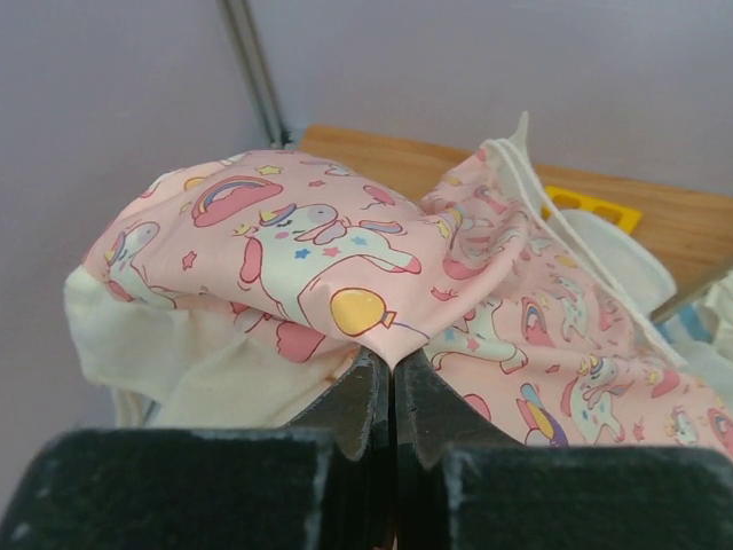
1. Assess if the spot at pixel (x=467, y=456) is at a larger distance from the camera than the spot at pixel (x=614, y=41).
no
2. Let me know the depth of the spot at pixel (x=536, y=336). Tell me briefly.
0.209 m from the camera.
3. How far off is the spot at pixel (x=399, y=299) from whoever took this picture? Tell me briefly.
Approximately 0.135 m.
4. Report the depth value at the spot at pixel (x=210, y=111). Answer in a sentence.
I'd say 0.621 m.
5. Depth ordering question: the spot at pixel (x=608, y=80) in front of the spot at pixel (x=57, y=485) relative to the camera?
no
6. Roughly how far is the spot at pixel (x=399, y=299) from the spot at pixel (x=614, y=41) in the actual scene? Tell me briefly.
approx 0.534 m
